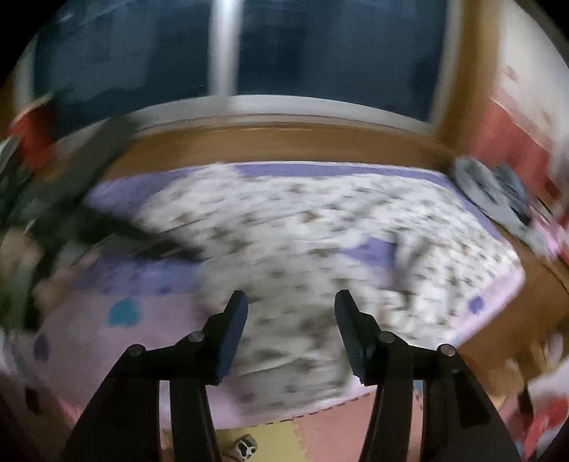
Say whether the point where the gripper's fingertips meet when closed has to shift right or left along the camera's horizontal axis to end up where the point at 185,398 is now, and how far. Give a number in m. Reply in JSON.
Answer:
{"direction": "left", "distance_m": 0.033}

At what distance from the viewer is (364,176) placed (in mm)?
405

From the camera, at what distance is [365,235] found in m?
0.28

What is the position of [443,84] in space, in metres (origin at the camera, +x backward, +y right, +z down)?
(-0.451, 0.522, -0.523)

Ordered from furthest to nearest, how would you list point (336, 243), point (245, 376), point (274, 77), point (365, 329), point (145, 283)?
1. point (274, 77)
2. point (336, 243)
3. point (145, 283)
4. point (245, 376)
5. point (365, 329)

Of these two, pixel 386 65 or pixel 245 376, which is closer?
pixel 245 376

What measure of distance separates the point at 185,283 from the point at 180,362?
165mm

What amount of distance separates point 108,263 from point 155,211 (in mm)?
98

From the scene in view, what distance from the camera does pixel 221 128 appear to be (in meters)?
0.37

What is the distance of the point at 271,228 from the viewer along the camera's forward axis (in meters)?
0.28

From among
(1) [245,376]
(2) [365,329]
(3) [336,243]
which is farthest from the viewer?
(3) [336,243]

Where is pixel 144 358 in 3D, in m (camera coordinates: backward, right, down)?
(-0.061, -0.055, 0.046)

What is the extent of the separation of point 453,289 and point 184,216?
0.39 m

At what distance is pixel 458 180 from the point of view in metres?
0.47

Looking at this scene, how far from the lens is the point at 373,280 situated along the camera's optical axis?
0.24 metres

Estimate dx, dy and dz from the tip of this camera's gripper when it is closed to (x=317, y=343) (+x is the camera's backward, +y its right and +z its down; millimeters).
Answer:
(-54, 25, 59)

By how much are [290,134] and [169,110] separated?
301 mm

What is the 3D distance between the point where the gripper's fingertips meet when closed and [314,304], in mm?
91

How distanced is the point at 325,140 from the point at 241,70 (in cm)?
25.7

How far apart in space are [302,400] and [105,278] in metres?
0.26

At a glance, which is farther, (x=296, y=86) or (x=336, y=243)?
(x=296, y=86)

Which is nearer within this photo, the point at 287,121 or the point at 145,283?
the point at 145,283

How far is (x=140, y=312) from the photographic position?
0.18 m

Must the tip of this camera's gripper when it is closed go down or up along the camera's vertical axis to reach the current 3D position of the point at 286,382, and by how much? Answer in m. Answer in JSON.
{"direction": "down", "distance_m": 0.083}

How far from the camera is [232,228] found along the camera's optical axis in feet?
0.92

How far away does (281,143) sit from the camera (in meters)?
0.42

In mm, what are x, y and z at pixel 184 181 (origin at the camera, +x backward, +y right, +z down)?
(-320, -169, -94)
